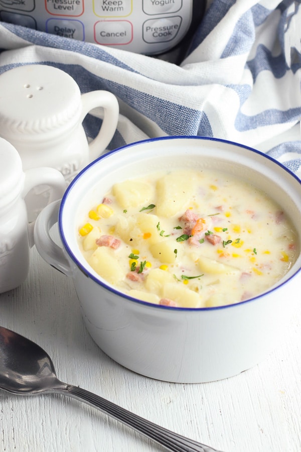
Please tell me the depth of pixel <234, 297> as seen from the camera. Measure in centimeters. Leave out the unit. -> 42.6
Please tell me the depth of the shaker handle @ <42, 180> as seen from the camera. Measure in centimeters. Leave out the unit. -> 47.3
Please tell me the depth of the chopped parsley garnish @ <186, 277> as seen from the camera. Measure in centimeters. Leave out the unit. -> 43.7
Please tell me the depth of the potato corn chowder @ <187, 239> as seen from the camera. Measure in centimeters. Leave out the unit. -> 45.8
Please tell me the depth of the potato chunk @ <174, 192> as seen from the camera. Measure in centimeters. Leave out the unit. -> 48.1
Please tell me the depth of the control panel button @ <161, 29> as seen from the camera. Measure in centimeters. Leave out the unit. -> 57.1
